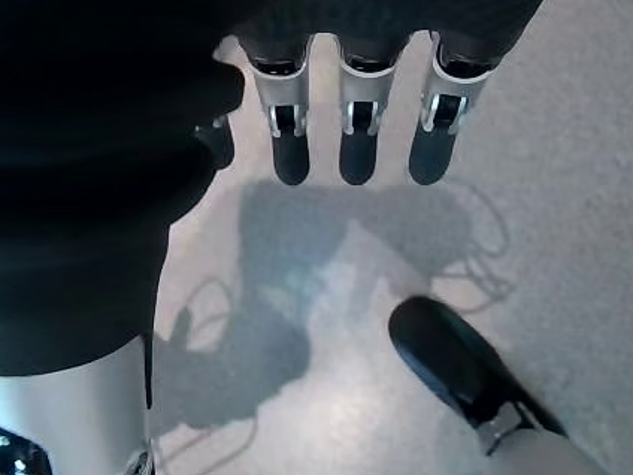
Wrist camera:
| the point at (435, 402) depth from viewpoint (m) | 0.476 |
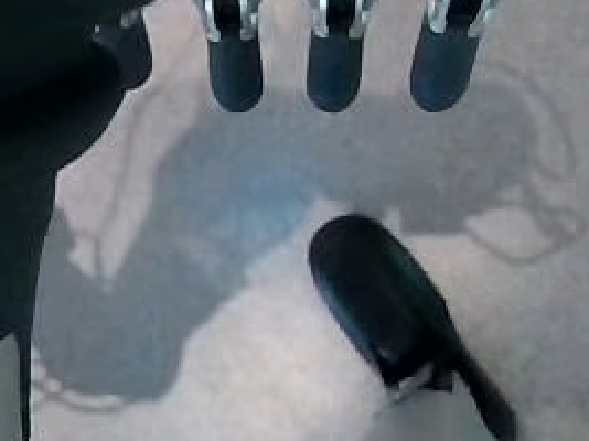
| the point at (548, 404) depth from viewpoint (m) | 0.504 |
